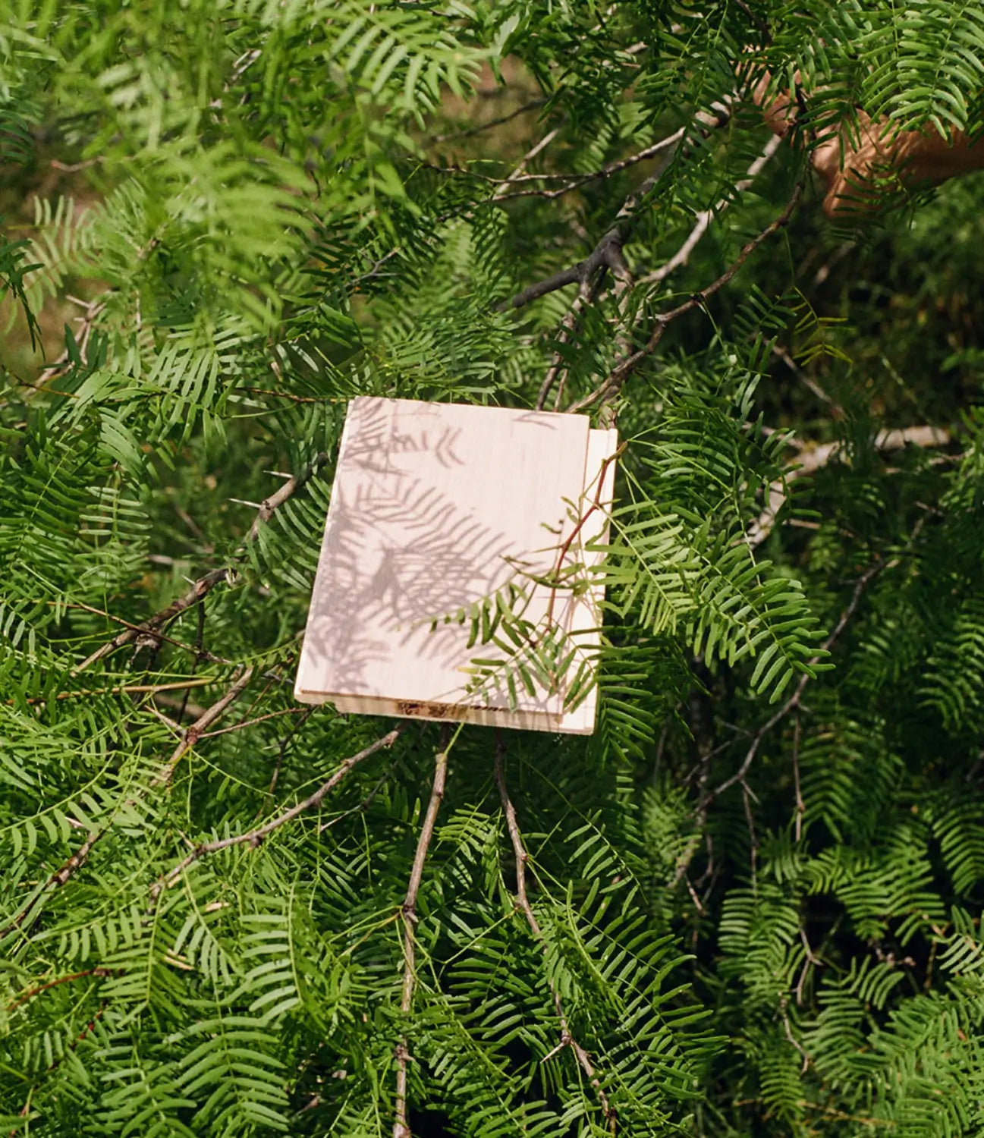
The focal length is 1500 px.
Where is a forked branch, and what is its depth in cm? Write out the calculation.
Pixel: (212, 573)
Endpoints: (77, 671), (325, 460)
Size in the image = sqrt((325 - 77)^2 + (671 - 460)^2) = 326 px
Actual size: about 18.2 cm
Depth = focal length * actual size / size in the image = 1500 * 18.2 / 326 = 83.7 cm
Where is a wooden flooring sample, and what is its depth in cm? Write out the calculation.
Pixel: (447, 555)
Endpoints: (372, 712), (517, 412)
Size in the image = sqrt((517 - 372)^2 + (712 - 412)^2) = 333 px
Actual size: about 16.8 cm
Depth = focal length * actual size / size in the image = 1500 * 16.8 / 333 = 75.7 cm
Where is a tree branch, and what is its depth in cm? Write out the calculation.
Pixel: (540, 941)
Endpoints: (496, 746), (612, 1133)
Size in the image = sqrt((612 - 496)^2 + (1133 - 746)^2) = 404 px
Actual size: about 21.0 cm
Depth = focal length * actual size / size in the image = 1500 * 21.0 / 404 = 78.0 cm
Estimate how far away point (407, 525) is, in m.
0.763
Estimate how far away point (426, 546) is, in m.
0.757
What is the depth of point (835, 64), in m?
0.766
